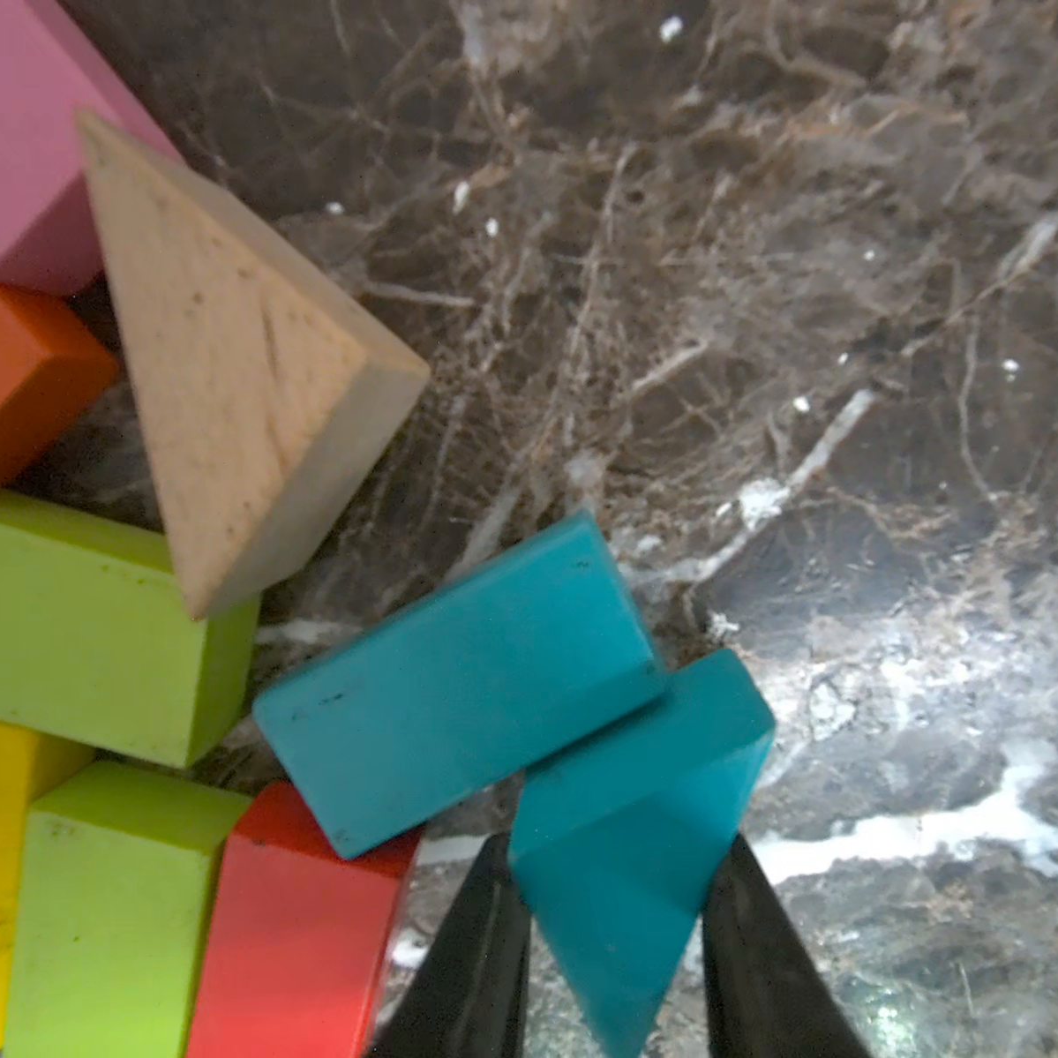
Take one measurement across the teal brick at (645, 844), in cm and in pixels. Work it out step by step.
Actual span ≈ 3.0 cm
Edge pixels: (523, 791), (713, 874)
Span in pixels = √((713 - 523)² + (874 - 791)²) = 207 px
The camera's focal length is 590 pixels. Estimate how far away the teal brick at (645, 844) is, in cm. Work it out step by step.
Depth = focal length × actual span / span in pixels = 590 × 3.0 / 207 = 8.6 cm
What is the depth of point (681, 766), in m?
0.08
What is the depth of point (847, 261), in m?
0.10
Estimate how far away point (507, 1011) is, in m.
0.08
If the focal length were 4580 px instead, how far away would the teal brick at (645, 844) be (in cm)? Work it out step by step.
Depth = focal length × actual span / span in pixels = 4580 × 3.0 / 207 = 66.4 cm
